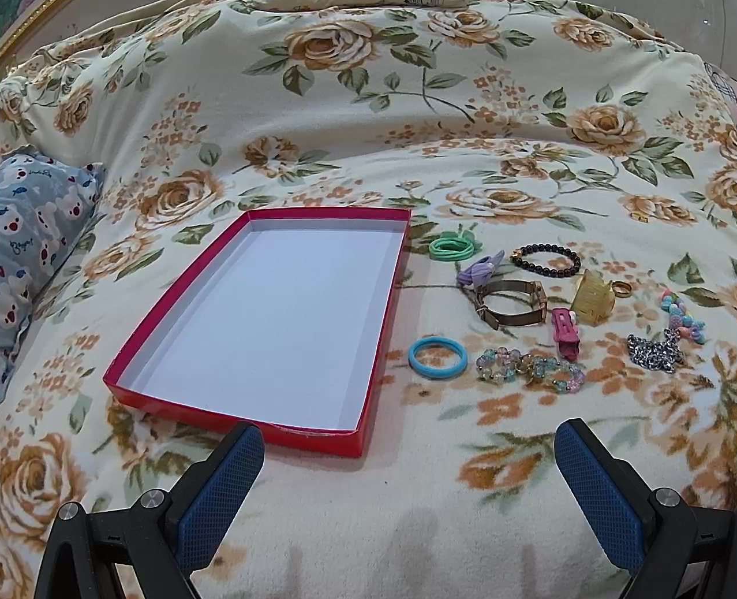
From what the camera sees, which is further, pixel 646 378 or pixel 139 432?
pixel 139 432

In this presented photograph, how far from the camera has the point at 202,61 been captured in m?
0.511

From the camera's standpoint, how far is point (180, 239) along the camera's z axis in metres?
0.500

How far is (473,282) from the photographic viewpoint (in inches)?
11.73

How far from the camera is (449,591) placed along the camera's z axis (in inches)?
4.47

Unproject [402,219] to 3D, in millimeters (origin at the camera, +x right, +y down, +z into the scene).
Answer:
(38, -92, 401)

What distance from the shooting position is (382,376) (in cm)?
24.0

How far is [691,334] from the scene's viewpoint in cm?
20.3

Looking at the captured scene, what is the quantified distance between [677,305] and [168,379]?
0.453 m

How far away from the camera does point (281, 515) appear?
0.515ft

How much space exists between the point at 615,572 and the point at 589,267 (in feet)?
0.966

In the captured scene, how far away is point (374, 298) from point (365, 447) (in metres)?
0.147

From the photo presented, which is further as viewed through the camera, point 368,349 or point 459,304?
point 459,304

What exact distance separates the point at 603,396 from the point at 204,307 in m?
0.346

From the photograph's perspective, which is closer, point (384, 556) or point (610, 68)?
point (384, 556)

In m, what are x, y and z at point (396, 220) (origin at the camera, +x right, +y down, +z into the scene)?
(0.031, -0.091, 0.402)

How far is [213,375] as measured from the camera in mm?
255
